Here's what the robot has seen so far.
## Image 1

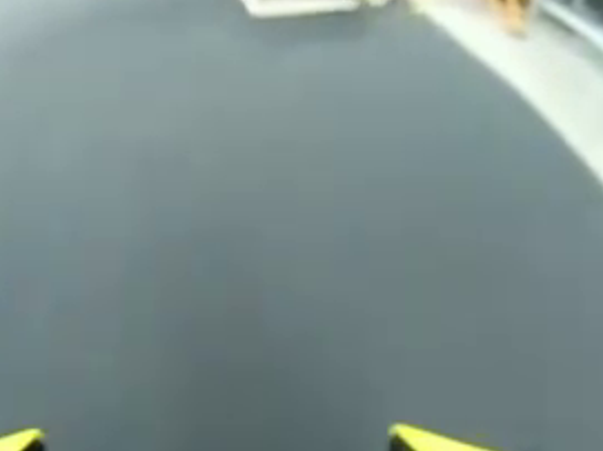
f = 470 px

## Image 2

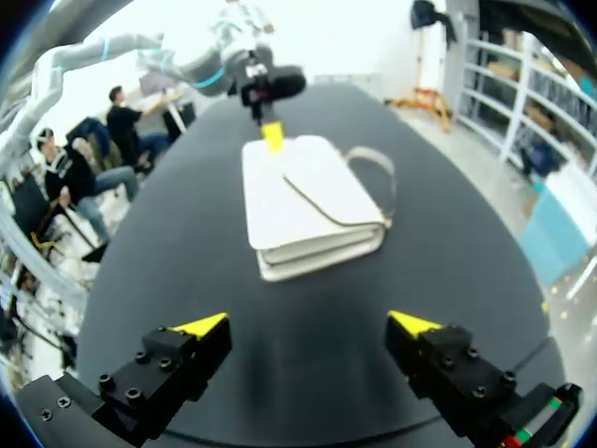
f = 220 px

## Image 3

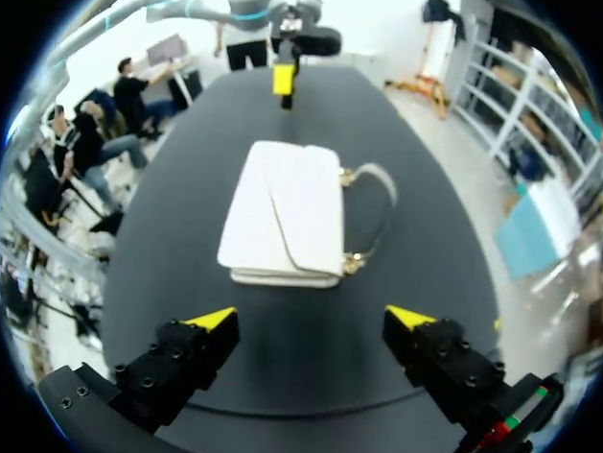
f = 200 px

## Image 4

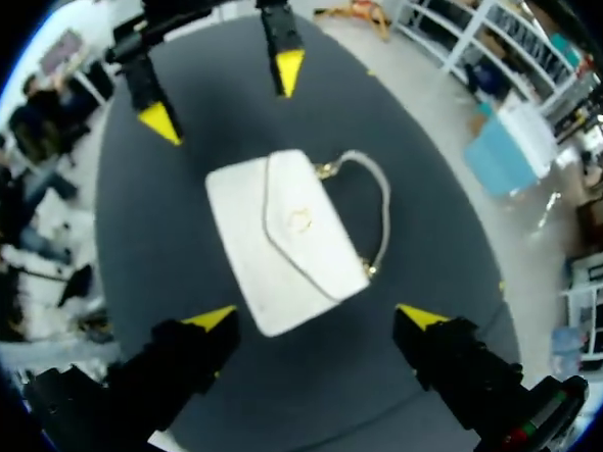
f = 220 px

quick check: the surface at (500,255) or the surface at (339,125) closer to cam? The surface at (339,125)
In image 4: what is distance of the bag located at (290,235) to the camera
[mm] 233 mm
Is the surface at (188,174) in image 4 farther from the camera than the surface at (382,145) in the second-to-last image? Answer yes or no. No
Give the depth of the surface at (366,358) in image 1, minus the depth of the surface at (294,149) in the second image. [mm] -76 mm
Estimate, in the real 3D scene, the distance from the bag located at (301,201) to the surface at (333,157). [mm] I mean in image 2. 99 mm
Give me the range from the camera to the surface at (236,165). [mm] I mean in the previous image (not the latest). 359 mm
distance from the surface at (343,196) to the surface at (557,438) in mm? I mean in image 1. 193 mm
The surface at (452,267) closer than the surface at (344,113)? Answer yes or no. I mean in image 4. Yes
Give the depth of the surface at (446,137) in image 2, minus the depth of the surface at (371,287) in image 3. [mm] 1861 mm
